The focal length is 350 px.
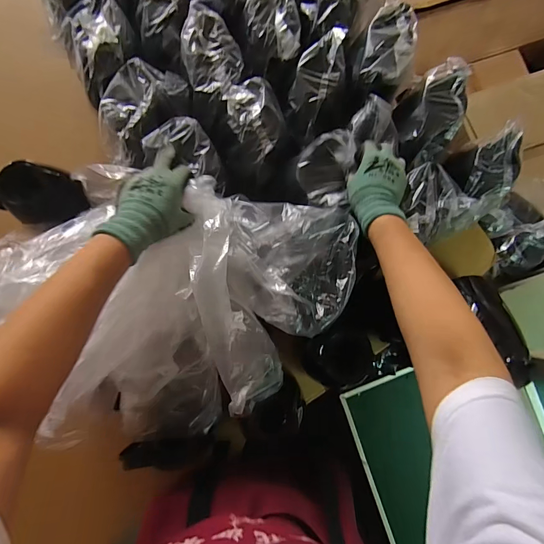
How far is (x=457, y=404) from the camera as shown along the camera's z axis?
290 millimetres

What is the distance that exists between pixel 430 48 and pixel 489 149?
104.0 centimetres

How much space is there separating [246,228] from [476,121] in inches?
36.97

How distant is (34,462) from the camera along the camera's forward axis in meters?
0.780

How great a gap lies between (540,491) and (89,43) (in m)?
0.766

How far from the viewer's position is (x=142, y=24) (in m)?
0.599

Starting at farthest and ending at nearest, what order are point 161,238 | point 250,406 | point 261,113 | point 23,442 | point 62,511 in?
point 62,511
point 261,113
point 161,238
point 250,406
point 23,442

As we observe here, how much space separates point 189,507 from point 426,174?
61.1cm

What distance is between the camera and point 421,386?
13.42 inches

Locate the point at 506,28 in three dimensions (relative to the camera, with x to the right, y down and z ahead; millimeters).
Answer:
(847, -881, 1276)

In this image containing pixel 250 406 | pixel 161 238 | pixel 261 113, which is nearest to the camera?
pixel 250 406

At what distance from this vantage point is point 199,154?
56.1 centimetres

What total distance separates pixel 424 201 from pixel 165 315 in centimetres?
43.2

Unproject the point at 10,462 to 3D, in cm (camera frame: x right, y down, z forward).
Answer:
(-20.2, 14.7, 27.3)

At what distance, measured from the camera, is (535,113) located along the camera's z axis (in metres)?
1.048

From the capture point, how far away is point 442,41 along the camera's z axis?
133.6 cm

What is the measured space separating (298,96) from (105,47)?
0.322 meters

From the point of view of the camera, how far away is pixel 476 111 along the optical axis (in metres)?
1.059

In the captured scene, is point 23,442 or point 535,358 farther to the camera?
point 535,358

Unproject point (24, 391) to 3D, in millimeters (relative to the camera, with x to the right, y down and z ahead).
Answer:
(-208, 101, 296)

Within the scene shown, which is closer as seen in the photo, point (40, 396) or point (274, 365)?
point (40, 396)

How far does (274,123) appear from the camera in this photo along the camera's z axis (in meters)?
0.581

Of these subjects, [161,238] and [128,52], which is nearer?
[161,238]
